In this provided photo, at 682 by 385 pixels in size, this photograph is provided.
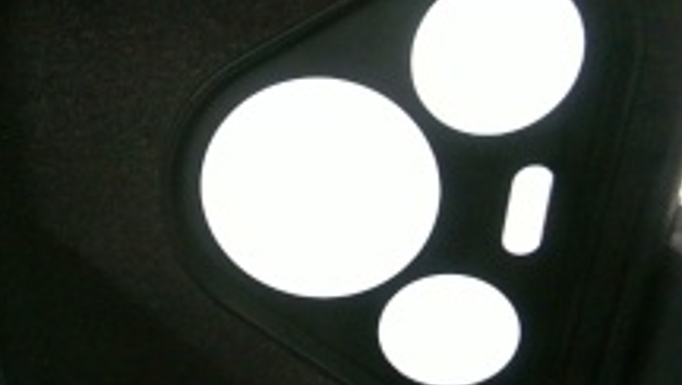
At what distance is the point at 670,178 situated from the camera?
0.079 m

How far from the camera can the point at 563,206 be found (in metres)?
0.084

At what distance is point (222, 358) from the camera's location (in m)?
0.083

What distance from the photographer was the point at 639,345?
8.5 centimetres

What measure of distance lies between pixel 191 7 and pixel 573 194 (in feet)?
0.154

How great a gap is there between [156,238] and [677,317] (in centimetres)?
5.8

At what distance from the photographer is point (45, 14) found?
7.1cm

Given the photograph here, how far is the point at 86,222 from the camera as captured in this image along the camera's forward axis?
3.03 inches

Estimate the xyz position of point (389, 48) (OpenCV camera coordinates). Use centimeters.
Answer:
(0.5, -1.6, 7.8)

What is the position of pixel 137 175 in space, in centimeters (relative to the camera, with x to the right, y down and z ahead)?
(-2.3, -0.2, 7.7)

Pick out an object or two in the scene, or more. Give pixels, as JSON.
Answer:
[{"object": "case", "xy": [307, 260]}]

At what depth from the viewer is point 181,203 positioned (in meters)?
0.078

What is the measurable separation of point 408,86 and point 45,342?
2.10 inches

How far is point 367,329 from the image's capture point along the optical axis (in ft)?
0.276

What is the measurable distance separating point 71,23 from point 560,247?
61mm
